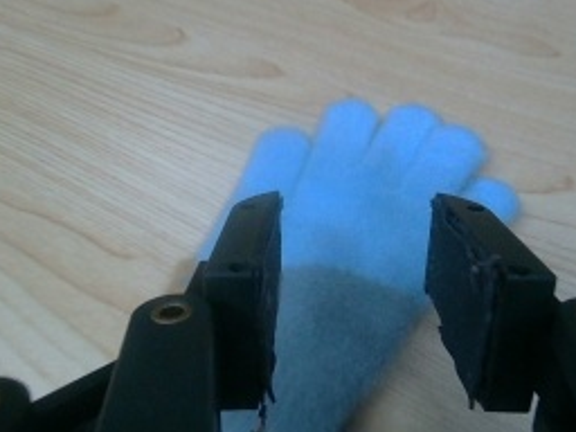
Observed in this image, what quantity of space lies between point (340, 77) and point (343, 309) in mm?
102

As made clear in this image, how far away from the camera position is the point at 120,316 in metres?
0.16

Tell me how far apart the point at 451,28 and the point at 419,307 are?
0.13 m

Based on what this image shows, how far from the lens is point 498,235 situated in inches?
3.21

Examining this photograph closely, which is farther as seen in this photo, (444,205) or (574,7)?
(574,7)

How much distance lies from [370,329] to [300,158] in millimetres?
65

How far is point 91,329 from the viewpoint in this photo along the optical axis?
157 millimetres

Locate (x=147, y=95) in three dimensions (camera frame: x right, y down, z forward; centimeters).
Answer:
(-5.7, -4.9, 20.3)

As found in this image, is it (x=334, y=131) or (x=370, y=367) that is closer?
(x=370, y=367)

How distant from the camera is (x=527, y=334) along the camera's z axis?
7.1 cm

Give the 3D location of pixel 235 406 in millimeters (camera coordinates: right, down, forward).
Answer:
(-8, 30, 78)

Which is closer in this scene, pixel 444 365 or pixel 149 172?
pixel 444 365

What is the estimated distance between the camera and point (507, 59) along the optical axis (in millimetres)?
192

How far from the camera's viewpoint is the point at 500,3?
20.7 cm

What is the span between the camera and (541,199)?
0.526 ft

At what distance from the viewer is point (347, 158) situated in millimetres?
168

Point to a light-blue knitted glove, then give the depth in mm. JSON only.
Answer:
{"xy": [372, 185], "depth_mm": 162}

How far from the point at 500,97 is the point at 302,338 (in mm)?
120
